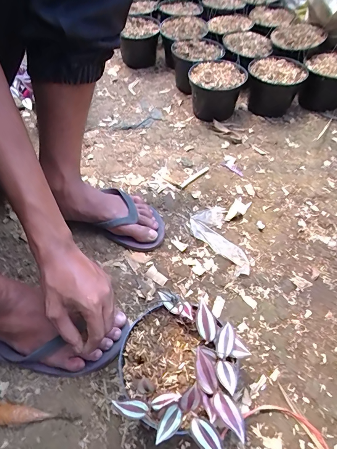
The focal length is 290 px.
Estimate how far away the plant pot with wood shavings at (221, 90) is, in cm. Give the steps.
Edge pixels: (219, 60), (219, 122)
Physical size ≈ 17.0 cm
Size in pixels = 122 - 60 = 62 px
Distance = focal length * physical size / size in pixels = 290 * 17.0 / 62 = 79.5 cm
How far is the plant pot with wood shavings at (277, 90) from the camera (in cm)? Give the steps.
Edge pixels: (277, 56), (277, 117)
Physical size ≈ 16.7 cm
Size in pixels = 117 - 56 = 61 px
Distance = focal length * physical size / size in pixels = 290 * 16.7 / 61 = 79.4 cm
